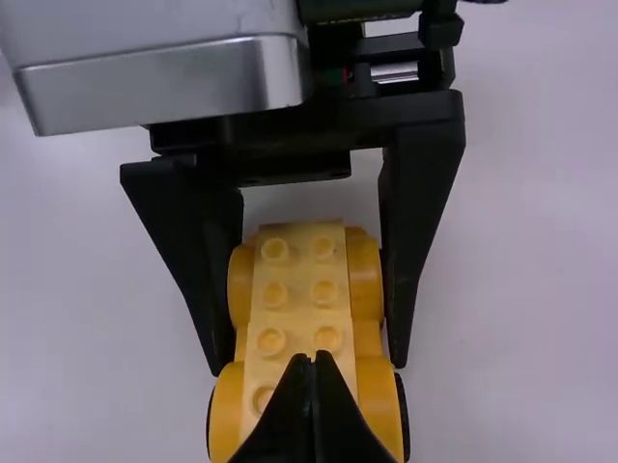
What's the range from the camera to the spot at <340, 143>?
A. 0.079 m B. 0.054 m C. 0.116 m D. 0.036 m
C
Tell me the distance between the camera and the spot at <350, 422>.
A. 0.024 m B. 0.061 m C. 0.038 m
B
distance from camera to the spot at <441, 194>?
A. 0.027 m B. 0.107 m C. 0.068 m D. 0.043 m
B
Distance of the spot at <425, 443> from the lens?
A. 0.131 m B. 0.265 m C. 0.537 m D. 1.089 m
A
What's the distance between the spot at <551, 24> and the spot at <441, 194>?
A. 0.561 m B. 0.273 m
B
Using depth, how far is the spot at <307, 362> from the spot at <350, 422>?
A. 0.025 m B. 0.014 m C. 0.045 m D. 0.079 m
A
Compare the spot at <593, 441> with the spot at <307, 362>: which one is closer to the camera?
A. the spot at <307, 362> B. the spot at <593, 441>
A
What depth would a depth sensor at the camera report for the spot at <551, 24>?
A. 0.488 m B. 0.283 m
B
